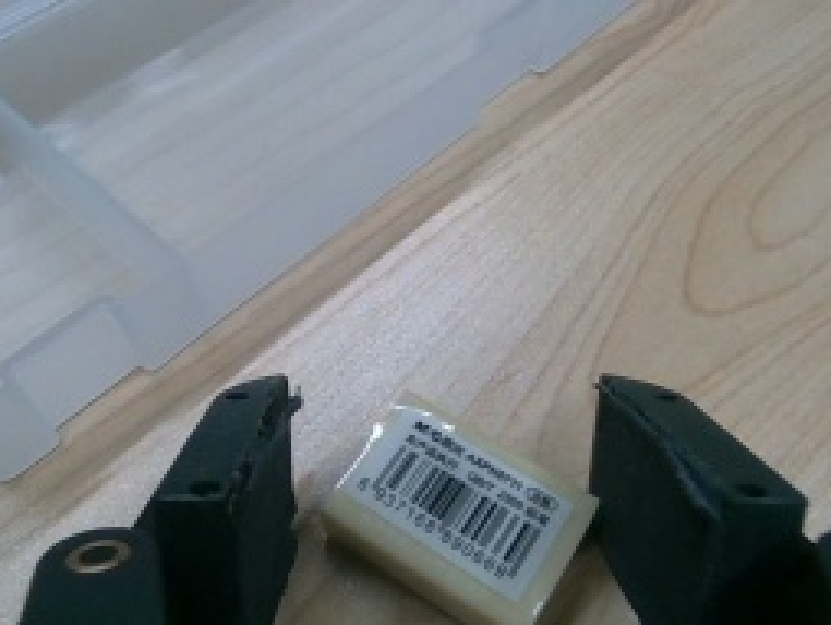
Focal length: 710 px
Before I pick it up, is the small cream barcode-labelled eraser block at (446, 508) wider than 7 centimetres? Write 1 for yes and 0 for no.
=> 0
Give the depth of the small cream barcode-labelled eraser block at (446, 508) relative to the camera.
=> Maybe 10.2 centimetres.
